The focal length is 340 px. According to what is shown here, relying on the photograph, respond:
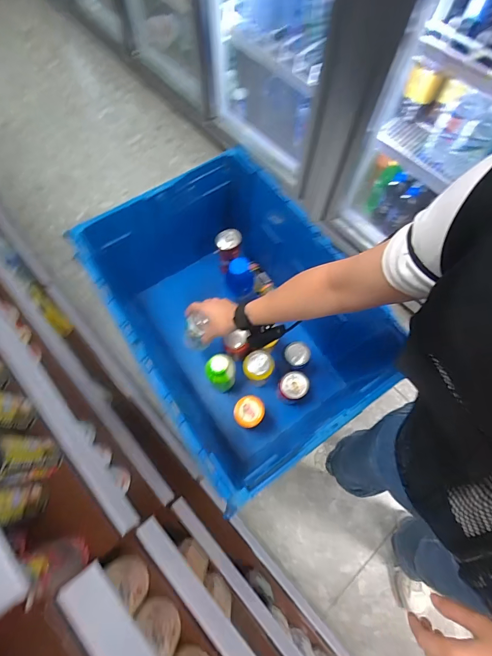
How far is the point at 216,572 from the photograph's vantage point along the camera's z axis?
0.72 m

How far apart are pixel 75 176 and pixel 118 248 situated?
1.11m

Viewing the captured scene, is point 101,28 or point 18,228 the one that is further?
point 101,28

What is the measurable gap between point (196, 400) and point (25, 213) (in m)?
1.27

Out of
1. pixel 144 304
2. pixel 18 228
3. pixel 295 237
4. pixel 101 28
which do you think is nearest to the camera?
pixel 295 237

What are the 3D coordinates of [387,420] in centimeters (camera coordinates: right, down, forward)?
(24.5, 15.8, 60.5)

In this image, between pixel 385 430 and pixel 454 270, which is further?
pixel 385 430

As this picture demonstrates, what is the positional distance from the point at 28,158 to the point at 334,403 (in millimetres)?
1740

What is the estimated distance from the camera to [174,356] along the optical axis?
0.86 m

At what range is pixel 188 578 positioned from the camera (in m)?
0.53

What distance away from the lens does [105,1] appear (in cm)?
184.5

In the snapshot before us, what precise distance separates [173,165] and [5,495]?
1.56 m

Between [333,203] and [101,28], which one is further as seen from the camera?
[101,28]

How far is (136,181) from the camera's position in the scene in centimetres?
158.7

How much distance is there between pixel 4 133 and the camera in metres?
1.55

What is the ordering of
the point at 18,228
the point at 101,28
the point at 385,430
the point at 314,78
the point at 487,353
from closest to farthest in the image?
the point at 487,353
the point at 385,430
the point at 314,78
the point at 18,228
the point at 101,28

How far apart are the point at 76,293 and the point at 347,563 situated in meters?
1.35

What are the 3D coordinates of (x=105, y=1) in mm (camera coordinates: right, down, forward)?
(-783, -1822, 1845)

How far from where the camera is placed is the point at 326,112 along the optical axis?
97.1 cm

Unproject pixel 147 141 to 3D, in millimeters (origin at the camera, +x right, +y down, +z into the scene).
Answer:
(-468, -889, 1599)

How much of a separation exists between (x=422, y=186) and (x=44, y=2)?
7.004 feet

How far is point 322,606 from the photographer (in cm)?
106.0

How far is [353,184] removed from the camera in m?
1.21
